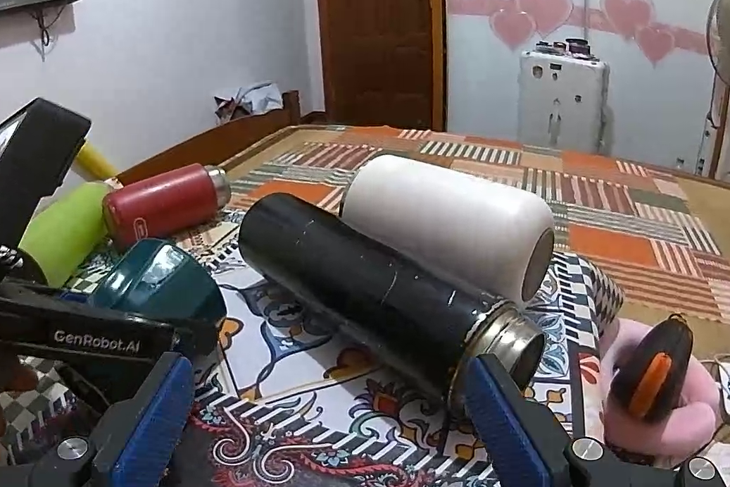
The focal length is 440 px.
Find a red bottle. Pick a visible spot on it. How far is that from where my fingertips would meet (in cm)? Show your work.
Where the fingertips would meet: at (330, 372), depth ~ 12.9 cm
Red bottle: at (161, 206), depth ~ 38.8 cm
Ahead = object depth - fingertip depth = 38.8 - 12.9 = 25.9 cm
Right of the fingertips ~ -15.6 cm
Down from the fingertips ~ -8.0 cm
Straight-line distance = sqrt(ahead**2 + right**2 + down**2) = sqrt(25.9**2 + (-15.6)**2 + (-8.0)**2) = 31.3 cm
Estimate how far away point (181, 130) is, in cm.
186.6
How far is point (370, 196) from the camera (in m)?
0.290
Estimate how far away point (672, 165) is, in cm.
164.4
